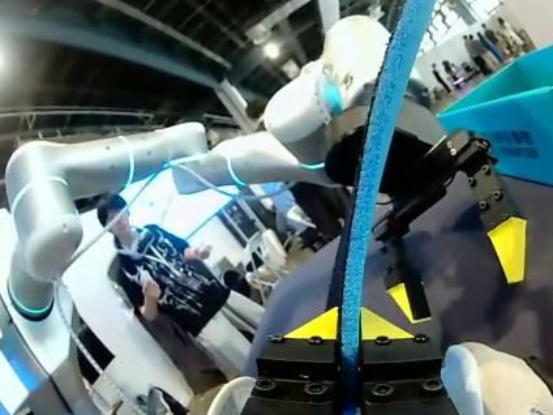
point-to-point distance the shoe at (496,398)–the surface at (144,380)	2.97 metres
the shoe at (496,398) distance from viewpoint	0.06 metres
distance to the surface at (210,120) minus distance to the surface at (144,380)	4.88 metres
